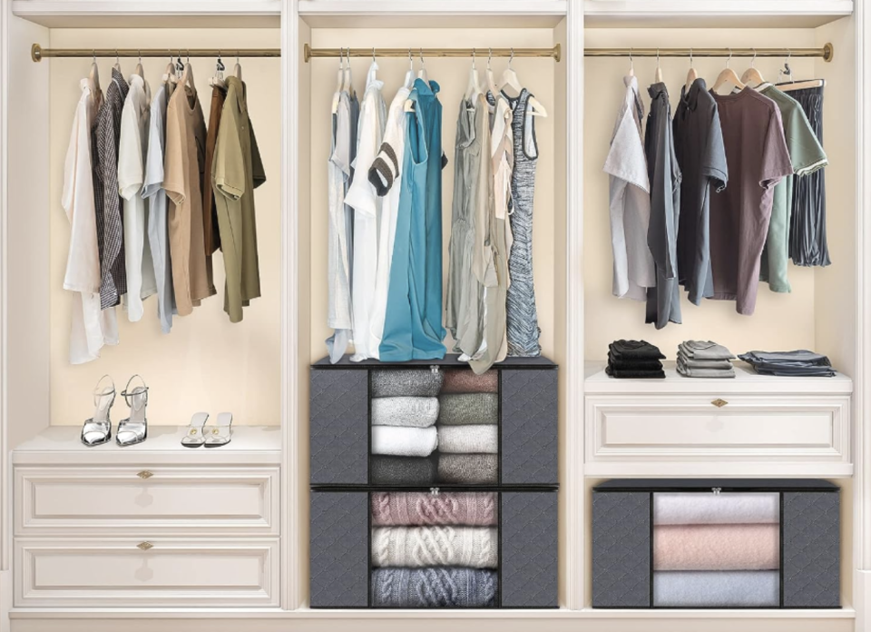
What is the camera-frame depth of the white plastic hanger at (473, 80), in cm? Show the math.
Opposite edges: (474, 48), (465, 99)
Physical size across the line of sight: about 19.0 cm
Size in pixels = sqrt((474 - 465)^2 + (99 - 48)^2) = 52 px
Focal length: about 770 px
Depth = focal length * physical size / size in pixels = 770 * 19.0 / 52 = 281.3 cm
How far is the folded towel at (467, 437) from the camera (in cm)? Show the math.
Opposite edges: (437, 439), (498, 439)
Physical size across the line of sight: about 21.7 cm
Size in pixels = 498 - 437 = 61 px
Depth = focal length * physical size / size in pixels = 770 * 21.7 / 61 = 273.9 cm
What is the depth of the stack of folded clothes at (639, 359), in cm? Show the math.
Opposite edges: (607, 358), (664, 358)
Physical size across the line of sight: about 20.3 cm
Size in pixels = 664 - 607 = 57 px
Depth = focal length * physical size / size in pixels = 770 * 20.3 / 57 = 274.2 cm
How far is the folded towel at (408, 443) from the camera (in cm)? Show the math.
Opposite edges: (371, 441), (437, 441)
Physical size across the line of sight: about 23.7 cm
Size in pixels = 437 - 371 = 66 px
Depth = focal length * physical size / size in pixels = 770 * 23.7 / 66 = 276.5 cm
